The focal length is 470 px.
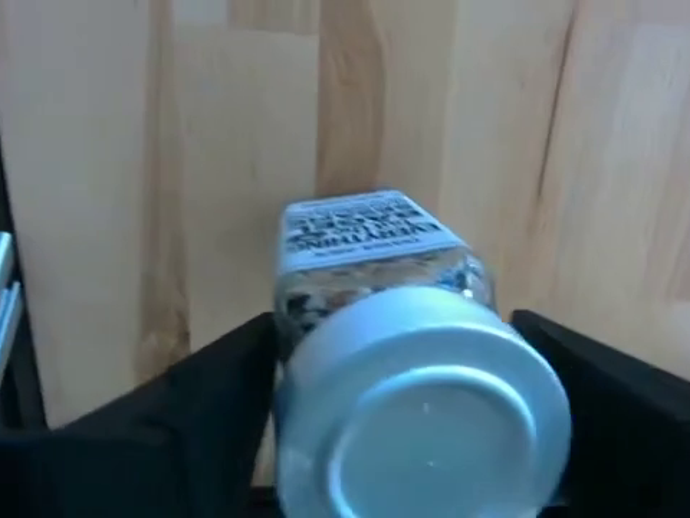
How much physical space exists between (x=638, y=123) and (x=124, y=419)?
0.598 feet

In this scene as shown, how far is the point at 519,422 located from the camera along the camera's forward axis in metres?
0.064

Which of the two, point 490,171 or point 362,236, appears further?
point 490,171

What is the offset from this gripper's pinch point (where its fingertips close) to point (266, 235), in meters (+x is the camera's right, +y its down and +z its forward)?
(-0.041, -0.026, 0.053)

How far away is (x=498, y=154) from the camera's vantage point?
16.1cm

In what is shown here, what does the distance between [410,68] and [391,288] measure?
0.339 ft

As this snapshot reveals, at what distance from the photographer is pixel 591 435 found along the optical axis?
77 mm

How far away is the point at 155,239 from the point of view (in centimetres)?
15.8

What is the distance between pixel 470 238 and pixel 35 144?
14.6 centimetres

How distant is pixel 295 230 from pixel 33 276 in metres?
0.103

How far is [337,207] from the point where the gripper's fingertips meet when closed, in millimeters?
45

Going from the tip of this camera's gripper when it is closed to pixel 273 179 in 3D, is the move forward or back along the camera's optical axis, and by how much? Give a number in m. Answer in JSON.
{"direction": "forward", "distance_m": 0.047}

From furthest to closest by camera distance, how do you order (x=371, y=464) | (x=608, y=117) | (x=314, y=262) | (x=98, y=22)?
(x=608, y=117)
(x=98, y=22)
(x=314, y=262)
(x=371, y=464)

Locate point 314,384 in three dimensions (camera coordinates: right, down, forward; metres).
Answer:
(-0.004, 0.017, 0.062)

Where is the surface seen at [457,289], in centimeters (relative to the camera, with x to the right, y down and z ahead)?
(1.9, 0.5, 7.9)

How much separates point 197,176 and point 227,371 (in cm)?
9.5

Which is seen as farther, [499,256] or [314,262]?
[499,256]

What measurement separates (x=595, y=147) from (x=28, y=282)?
20.2 centimetres

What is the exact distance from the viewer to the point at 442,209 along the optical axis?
16.5cm

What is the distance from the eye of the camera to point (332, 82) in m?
0.149

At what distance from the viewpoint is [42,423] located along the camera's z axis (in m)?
0.177

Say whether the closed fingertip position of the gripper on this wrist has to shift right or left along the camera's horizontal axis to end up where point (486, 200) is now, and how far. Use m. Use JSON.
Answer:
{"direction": "right", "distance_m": 0.036}

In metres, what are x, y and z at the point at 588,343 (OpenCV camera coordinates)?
(0.047, 0.016, 0.087)

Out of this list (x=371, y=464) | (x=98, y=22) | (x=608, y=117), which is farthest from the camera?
(x=608, y=117)

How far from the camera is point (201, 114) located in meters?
0.148

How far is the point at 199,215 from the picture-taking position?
157mm
